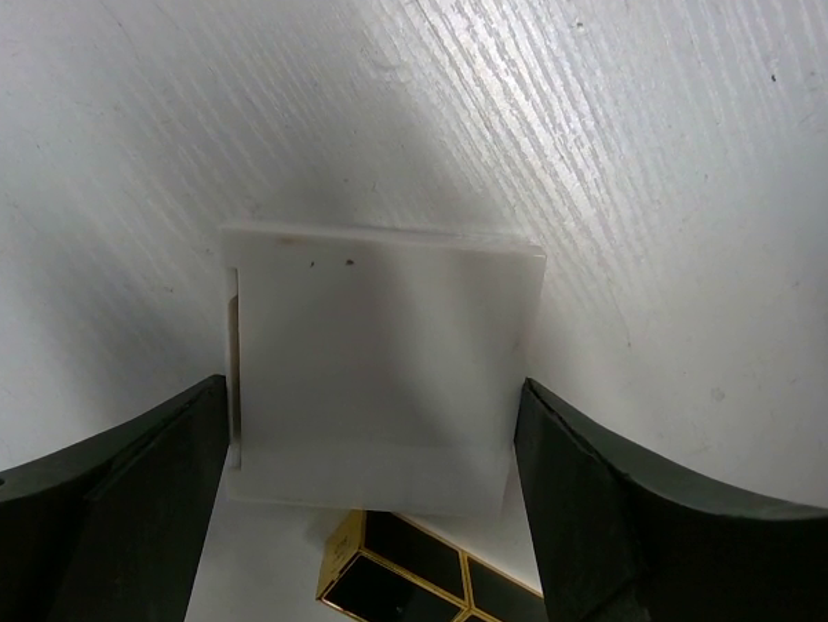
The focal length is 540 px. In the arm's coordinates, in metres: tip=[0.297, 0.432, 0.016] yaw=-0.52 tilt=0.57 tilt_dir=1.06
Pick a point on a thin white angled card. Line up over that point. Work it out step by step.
Thin white angled card: pixel (382, 356)
Spot straight below the gripper: (372, 389)
Offset right in the image ~ 0.003 m
Offset up in the image ~ 0.015 m
Image right, in the arm's axes = (cos(yaw), sin(yaw)) = (cos(-0.52), sin(-0.52)) = (0.868, -0.497)
Image up, in the arm's axes = (-sin(yaw), cos(yaw)) = (0.497, 0.868)
Move = offset right * image right + offset up * image up = 0.003 * (0.868, -0.497) + 0.015 * (0.497, 0.868) = (0.010, 0.012) m
New position = tip + move = (0.297, 0.432) + (0.010, 0.012) = (0.307, 0.444) m
Distance to move = sqrt(0.010**2 + 0.012**2) = 0.016 m
Lined up already (within 0.02 m)? 0.016 < 0.02, so yes
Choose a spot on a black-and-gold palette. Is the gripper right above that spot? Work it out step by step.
Black-and-gold palette: pixel (423, 604)
Spot straight below the gripper: (372, 389)
Offset right in the image ~ 0.015 m
Offset up in the image ~ -0.056 m
Image right, in the arm's axes = (cos(yaw), sin(yaw)) = (cos(-0.52), sin(-0.52)) = (0.868, -0.497)
Image up, in the arm's axes = (-sin(yaw), cos(yaw)) = (0.497, 0.868)
Move = offset right * image right + offset up * image up = 0.015 * (0.868, -0.497) + (-0.056) * (0.497, 0.868) = (-0.015, -0.056) m
New position = tip + move = (0.297, 0.432) + (-0.015, -0.056) = (0.282, 0.376) m
Distance to move = sqrt((-0.015)**2 + (-0.056)**2) = 0.058 m
Lined up (within 0.02 m)? 0.058 >= 0.02, so no
